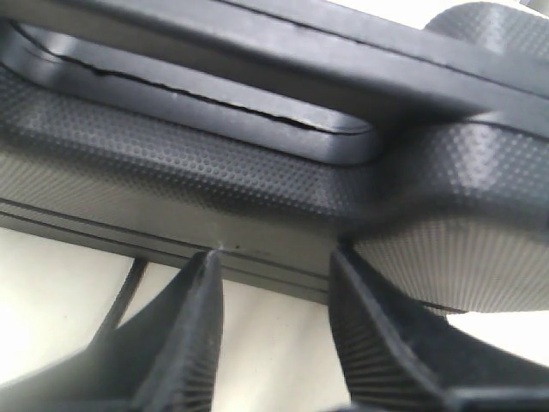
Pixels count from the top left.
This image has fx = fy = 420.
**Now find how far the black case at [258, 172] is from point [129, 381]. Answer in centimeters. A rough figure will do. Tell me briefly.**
It's about 6 centimetres.

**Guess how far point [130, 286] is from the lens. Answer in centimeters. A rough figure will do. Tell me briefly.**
Estimated at 21 centimetres.

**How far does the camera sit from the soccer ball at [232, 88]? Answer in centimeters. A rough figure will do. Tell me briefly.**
The camera can't see the soccer ball from here.

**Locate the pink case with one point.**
I can't spot any pink case.

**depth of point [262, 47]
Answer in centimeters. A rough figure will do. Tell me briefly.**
Looks like 8 centimetres.

